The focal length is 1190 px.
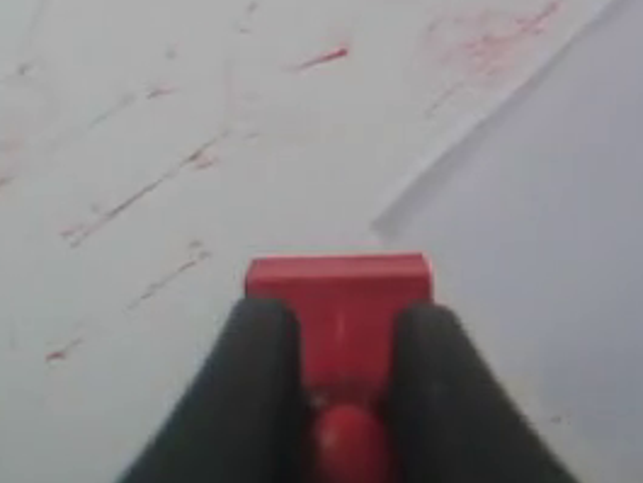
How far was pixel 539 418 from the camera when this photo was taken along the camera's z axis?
233mm

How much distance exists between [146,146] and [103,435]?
56mm

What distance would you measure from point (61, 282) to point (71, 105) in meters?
0.035

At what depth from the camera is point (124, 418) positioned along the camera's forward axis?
0.234m

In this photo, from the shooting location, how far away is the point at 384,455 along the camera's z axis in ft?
0.325

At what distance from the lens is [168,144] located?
0.235 m

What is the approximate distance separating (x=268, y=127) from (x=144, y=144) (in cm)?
2.5

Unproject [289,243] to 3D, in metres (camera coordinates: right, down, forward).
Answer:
(-0.006, 0.000, 0.234)

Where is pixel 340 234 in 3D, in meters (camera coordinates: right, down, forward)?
(0.004, -0.001, 0.234)

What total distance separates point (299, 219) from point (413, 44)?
0.041 metres

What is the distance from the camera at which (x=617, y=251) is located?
23.3 cm

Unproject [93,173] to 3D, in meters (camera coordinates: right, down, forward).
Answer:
(-0.045, -0.013, 0.235)

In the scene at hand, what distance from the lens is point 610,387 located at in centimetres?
23.3

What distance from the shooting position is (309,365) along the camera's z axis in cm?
11.5

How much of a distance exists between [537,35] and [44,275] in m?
0.107

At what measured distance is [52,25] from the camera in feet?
0.773

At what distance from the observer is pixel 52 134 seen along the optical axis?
0.235 metres

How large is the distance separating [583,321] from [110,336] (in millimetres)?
91
